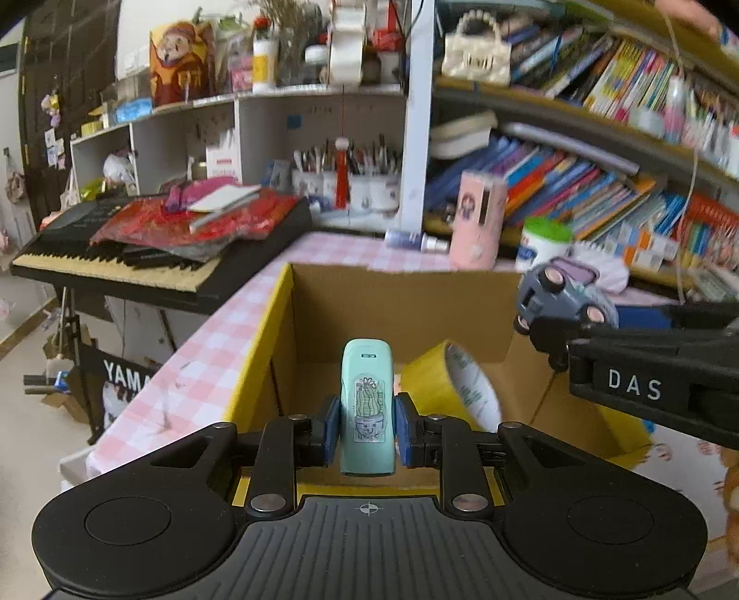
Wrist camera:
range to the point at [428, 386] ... 9.7 inches
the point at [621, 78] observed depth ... 16.9 inches
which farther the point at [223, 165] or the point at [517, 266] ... the point at [223, 165]
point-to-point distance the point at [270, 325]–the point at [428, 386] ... 4.8 inches
